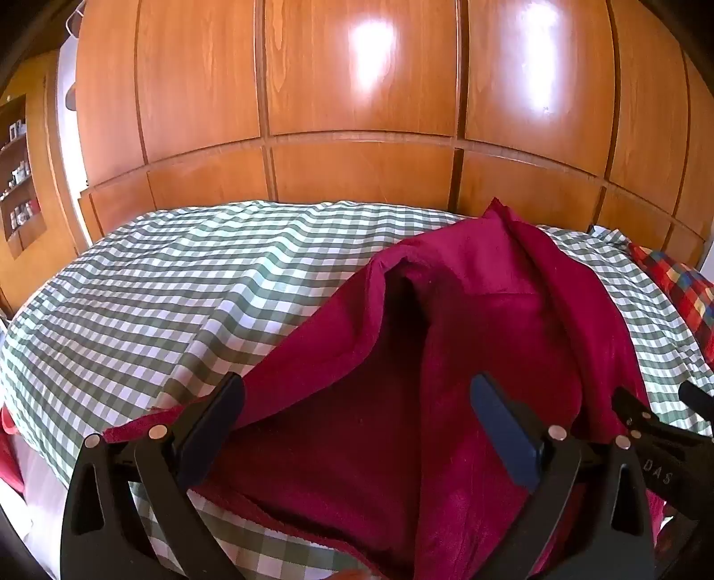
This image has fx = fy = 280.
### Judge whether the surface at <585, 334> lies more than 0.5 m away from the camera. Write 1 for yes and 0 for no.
0

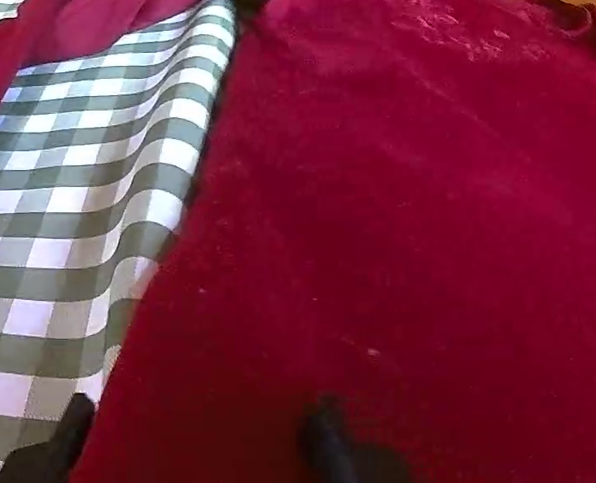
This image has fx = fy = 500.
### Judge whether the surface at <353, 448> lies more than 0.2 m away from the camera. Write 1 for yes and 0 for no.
0

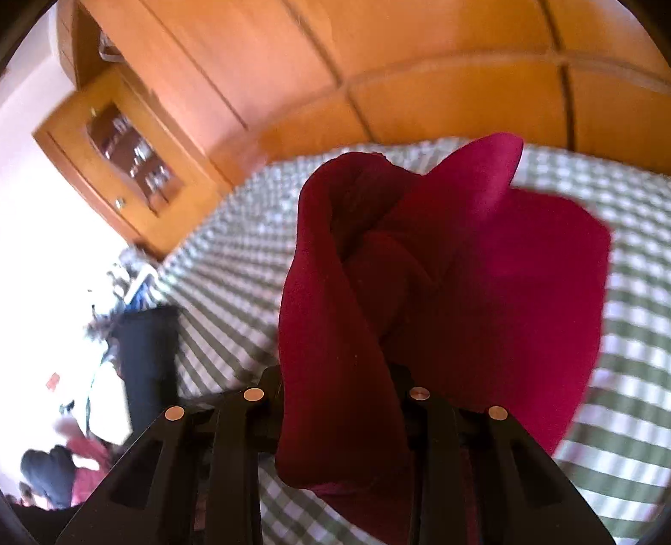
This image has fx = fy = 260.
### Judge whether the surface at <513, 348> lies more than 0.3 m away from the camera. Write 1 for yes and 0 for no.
0

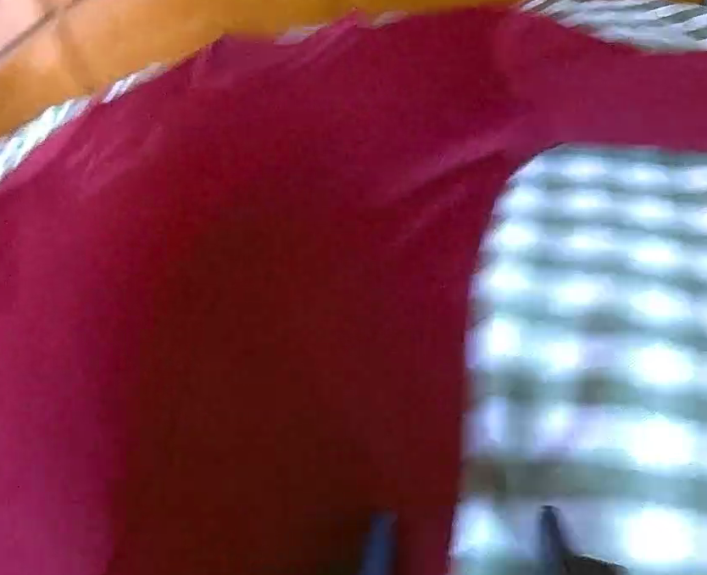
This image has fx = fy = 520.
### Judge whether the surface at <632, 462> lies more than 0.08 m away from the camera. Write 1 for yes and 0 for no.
1

